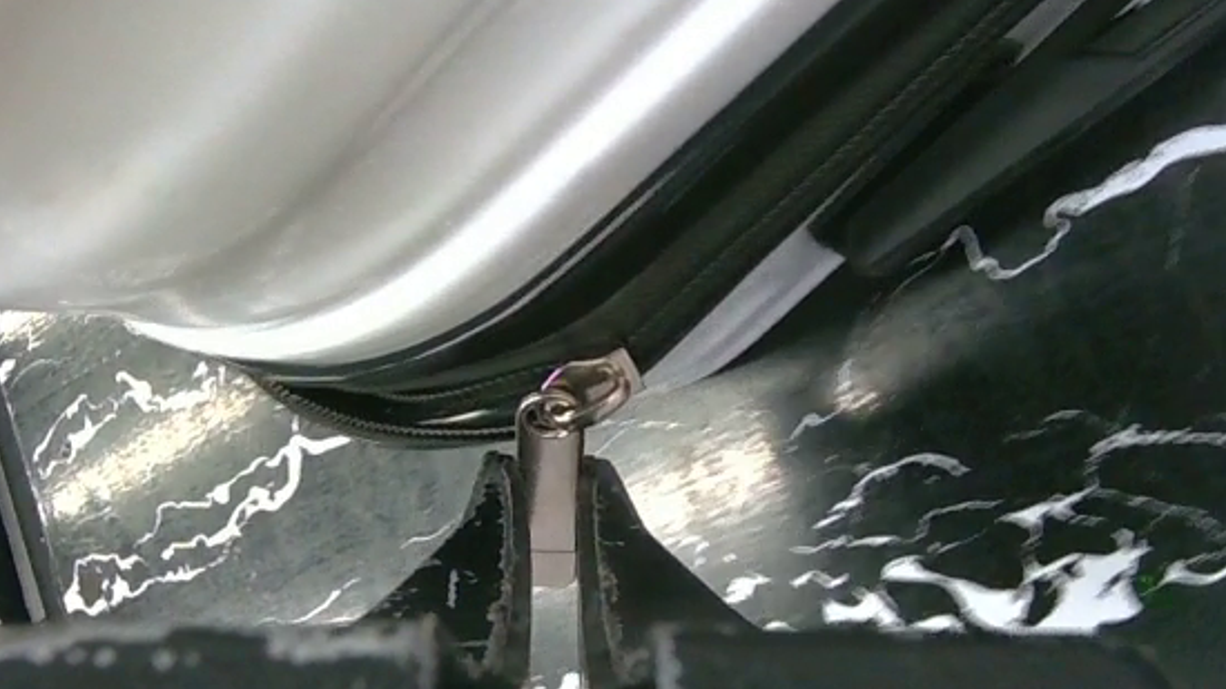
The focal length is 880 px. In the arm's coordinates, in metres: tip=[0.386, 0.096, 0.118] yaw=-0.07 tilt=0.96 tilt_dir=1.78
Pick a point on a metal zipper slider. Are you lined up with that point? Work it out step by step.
Metal zipper slider: at (553, 476)
Going straight down, the gripper lands at: (713, 447)
Offset right in the image ≈ 0.007 m (measured in the arm's xy plane; from this camera angle, the point appears left of the landing spot)
Offset up in the image ≈ 0.003 m
Image right, in the arm's axes = (cos(yaw), sin(yaw)) = (cos(-0.07), sin(-0.07)) = (0.998, -0.070)
Image up, in the arm's axes = (-sin(yaw), cos(yaw)) = (0.070, 0.998)
Move = offset right × image right + offset up × image up = 0.007 × (0.998, -0.070) + 0.003 × (0.070, 0.998) = (0.007, 0.003) m
Goal = tip + move = (0.386, 0.096) + (0.007, 0.003) = (0.393, 0.099) m
Length of the move = √(0.007² + 0.003²) = 0.008 m
Lined up (within 0.02 m)? 0.008 < 0.02, so yes
